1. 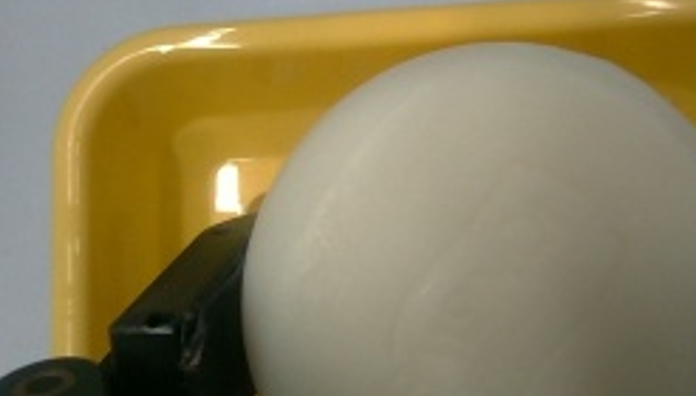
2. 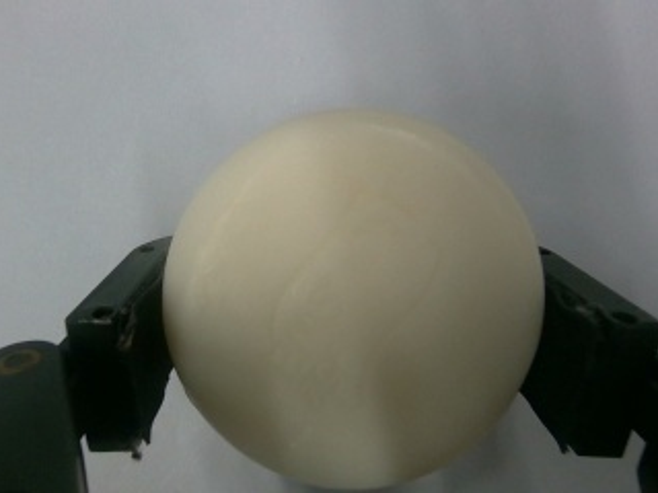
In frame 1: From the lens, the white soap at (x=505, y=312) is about 2.3 in away.
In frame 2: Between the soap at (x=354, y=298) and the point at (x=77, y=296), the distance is 3.2 in.
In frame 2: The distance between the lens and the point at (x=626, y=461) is 4.0 in.
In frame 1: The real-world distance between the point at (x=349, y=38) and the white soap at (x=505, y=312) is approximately 2.4 in.
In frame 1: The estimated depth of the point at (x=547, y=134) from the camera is 2.4 in.
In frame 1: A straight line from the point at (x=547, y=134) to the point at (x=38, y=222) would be 4.8 in long.
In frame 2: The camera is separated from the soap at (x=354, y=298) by 2.4 in.
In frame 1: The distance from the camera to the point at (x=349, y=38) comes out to 4.1 in.
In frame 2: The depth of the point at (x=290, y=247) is 2.4 in.
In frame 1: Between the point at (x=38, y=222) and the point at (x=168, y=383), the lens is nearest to the point at (x=168, y=383).
